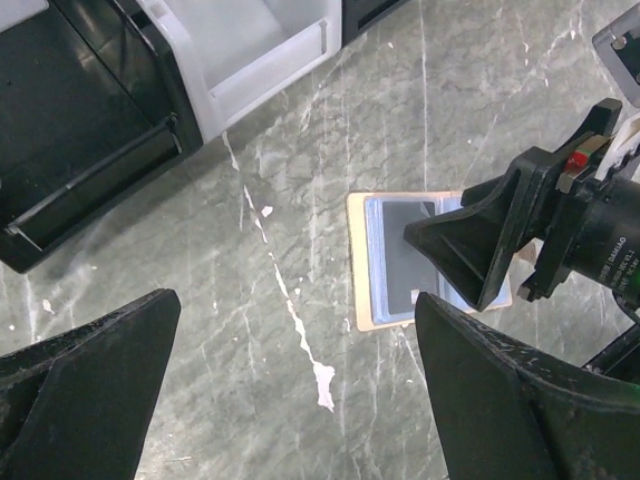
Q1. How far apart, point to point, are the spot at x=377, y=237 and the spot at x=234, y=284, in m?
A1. 0.118 m

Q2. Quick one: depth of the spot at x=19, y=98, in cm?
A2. 24.1 cm

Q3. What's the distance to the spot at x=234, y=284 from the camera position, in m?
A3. 0.290 m

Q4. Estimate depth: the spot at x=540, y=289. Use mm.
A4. 253 mm

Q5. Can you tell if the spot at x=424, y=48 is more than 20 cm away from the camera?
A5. yep

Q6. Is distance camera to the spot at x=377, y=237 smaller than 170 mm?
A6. nope

